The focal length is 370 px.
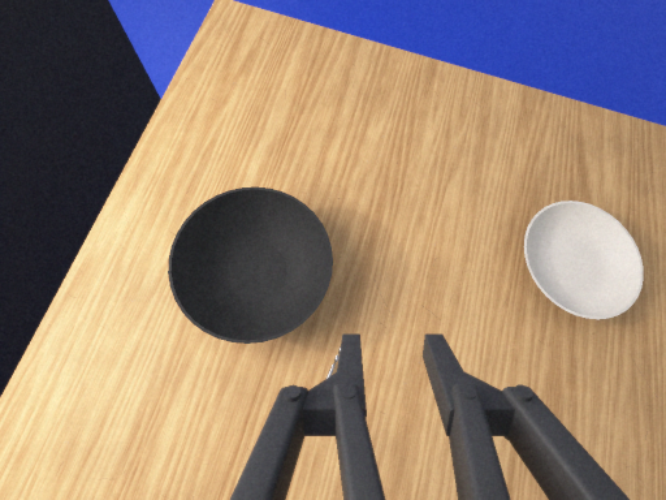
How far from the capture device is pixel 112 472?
0.341 m

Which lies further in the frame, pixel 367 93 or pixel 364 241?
pixel 367 93

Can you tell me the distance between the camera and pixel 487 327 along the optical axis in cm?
41.0

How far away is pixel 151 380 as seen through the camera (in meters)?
0.367

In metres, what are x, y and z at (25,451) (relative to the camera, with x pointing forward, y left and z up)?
(0.341, 0.285, -0.186)

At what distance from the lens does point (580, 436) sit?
1.255 feet

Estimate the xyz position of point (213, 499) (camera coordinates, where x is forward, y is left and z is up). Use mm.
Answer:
(341, 110, -231)

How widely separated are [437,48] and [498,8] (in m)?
0.344

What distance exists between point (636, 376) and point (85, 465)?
22.52 inches

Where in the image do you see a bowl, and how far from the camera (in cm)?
[250, 264], 40.7 cm

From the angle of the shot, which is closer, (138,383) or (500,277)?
(138,383)

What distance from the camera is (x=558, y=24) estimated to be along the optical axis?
1.432m

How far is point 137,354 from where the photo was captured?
37.4cm

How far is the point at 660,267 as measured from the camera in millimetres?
449

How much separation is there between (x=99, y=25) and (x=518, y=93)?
2.179 feet

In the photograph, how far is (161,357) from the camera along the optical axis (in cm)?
37.5

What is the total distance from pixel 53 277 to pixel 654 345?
2.984ft

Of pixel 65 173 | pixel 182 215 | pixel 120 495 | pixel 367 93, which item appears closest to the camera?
pixel 120 495
